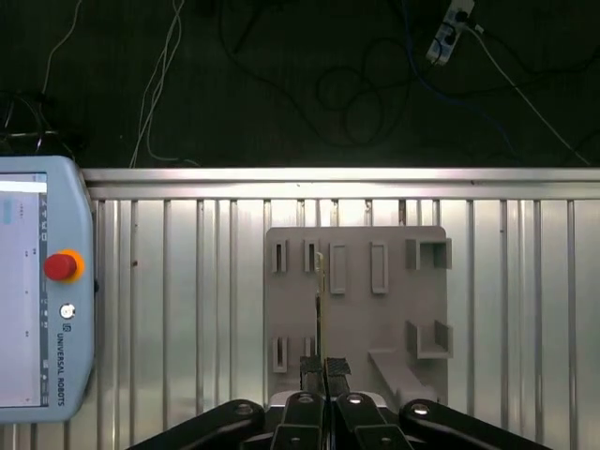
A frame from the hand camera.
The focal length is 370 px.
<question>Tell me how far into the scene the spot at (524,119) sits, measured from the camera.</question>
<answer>about 127.4 cm</answer>
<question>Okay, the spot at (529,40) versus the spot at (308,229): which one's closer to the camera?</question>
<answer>the spot at (308,229)</answer>
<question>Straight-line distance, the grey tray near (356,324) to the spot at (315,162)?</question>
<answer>about 91.5 cm</answer>
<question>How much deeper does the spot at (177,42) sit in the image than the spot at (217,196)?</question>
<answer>about 85.9 cm</answer>
